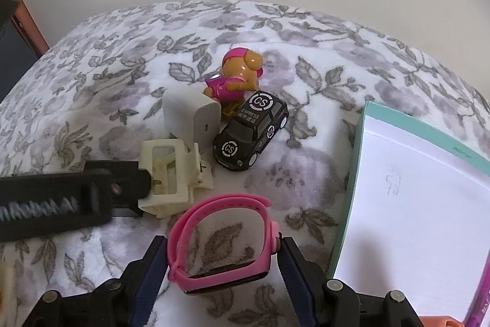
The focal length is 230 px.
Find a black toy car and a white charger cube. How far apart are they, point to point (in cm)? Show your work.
Black toy car: at (250, 134), depth: about 15.5 cm
White charger cube: at (191, 116), depth: about 15.0 cm
Gap in the image plane: about 4.2 cm
Depth gap = 15.5 - 15.0 = 0.5 cm
Distance = sqrt(gap in the image plane^2 + depth gap^2) = sqrt(4.2^2 + 0.5^2) = 4.2 cm
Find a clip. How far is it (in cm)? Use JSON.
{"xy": [169, 179], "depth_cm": 15.4}
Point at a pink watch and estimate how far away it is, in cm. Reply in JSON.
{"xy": [221, 241], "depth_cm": 14.8}
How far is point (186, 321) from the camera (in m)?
0.127
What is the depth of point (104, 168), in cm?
15.8
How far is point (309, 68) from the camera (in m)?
0.207
